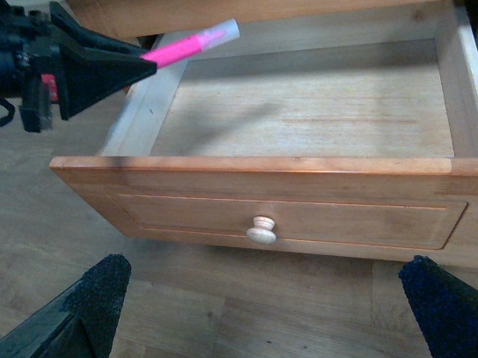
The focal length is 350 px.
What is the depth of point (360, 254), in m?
0.335
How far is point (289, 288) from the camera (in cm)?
60.3
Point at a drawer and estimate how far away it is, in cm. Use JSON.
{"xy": [334, 224], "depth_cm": 29.4}
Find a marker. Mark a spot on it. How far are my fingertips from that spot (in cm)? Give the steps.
Where the fingertips would meet: pixel (256, 264), depth ≈ 10.0 cm
Marker: pixel (189, 44), depth ≈ 28.9 cm
Forward = object depth - fingertip depth = 28.9 - 10.0 = 18.9 cm
Right of the fingertips ≈ -4.1 cm
Down from the fingertips ≈ -14.0 cm
Total distance = sqrt(forward^2 + right^2 + down^2) = sqrt(18.9^2 + (-4.1)^2 + (-14.0)^2) = 23.9 cm
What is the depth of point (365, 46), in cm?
45.4
